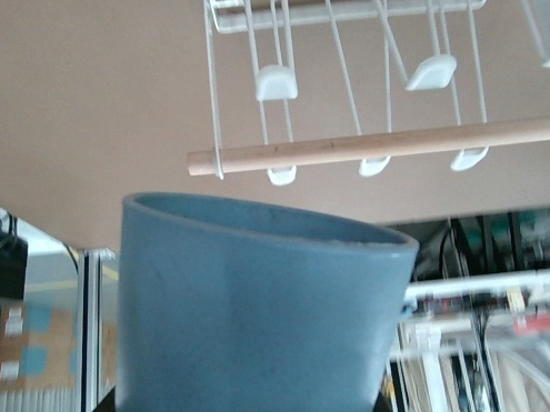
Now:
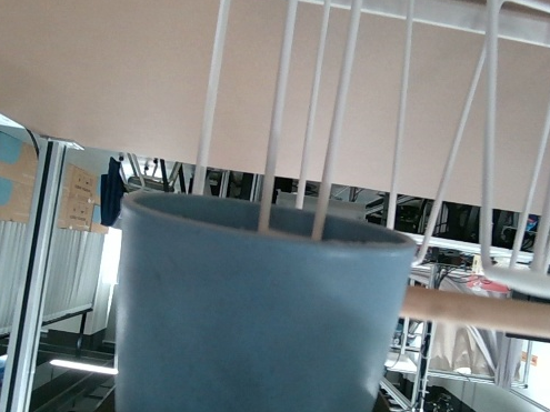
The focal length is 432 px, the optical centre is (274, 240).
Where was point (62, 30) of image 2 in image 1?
[95, 118]
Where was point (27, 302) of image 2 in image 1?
[84, 405]
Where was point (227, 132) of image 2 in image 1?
[233, 191]
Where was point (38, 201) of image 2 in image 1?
[82, 309]
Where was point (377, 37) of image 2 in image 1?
[319, 48]
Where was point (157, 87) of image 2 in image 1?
[169, 155]
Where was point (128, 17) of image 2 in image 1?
[141, 88]
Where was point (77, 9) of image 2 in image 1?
[105, 93]
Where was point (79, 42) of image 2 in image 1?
[107, 126]
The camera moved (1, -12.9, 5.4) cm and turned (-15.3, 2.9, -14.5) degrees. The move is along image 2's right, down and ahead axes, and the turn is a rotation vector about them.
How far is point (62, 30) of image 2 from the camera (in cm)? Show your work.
In image 1: (95, 118)
Lens distortion: small
Corrected for the turn = (95, 118) rotated by (15.3, -2.9, 14.5) degrees = (100, -78)
Shift in y = -78 - 30 = -108 px
Pixels from centre = -78 - 240 = -318 px
Depth = (focal length × move down - pixels from centre × move ahead) / shift = (432 × (-12.9) - (-318) × 5.4) / (-108) = (-5572.8 - (-1717.2)) / (-108) = -3855.6 / (-108) = 35.7 cm
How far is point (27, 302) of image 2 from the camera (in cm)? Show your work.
In image 1: (84, 405)
Lens distortion: small
Corrected for the turn = (84, 405) rotated by (15.3, -2.9, 14.5) degrees = (47, 233)
Shift in y = 233 - 302 = -69 px
Pixels from centre = 233 - 240 = -7 px
Depth = (focal length × move down - pixels from centre × move ahead) / shift = (432 × (-12.9) - (-7) × 5.4) / (-69) = (-5572.8 - (-37.8)) / (-69) = -5535 / (-69) = 80.2 cm
